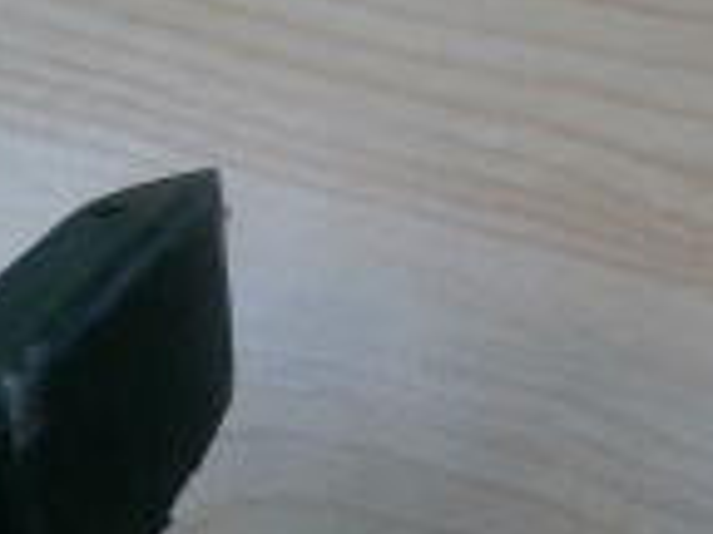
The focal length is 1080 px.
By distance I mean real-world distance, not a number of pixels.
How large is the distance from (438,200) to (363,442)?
0.117ft

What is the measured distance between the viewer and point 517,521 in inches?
4.77

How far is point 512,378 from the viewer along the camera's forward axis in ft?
0.428

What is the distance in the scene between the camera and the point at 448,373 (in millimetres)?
132

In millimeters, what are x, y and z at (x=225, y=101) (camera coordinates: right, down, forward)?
(-18, -24, 159)

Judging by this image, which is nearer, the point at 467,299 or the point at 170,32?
the point at 467,299

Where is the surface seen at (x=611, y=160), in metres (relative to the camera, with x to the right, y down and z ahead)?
(0.036, -0.015, 0.147)

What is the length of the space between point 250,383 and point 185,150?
1.51 inches

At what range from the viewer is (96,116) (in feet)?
0.524

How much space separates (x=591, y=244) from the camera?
13.9cm

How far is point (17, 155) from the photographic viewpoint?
0.516ft

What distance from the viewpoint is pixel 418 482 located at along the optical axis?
125 millimetres

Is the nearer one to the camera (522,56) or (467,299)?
(467,299)

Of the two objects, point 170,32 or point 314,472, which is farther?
point 170,32

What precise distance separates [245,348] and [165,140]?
37 millimetres

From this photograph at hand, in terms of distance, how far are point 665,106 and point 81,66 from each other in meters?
0.086

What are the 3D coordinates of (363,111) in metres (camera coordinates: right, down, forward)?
(0.001, -0.023, 0.156)

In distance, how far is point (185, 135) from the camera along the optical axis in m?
0.156

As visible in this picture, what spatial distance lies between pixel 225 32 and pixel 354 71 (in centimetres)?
2.2

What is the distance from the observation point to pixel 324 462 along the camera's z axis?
128mm

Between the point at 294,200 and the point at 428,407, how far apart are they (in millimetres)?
36
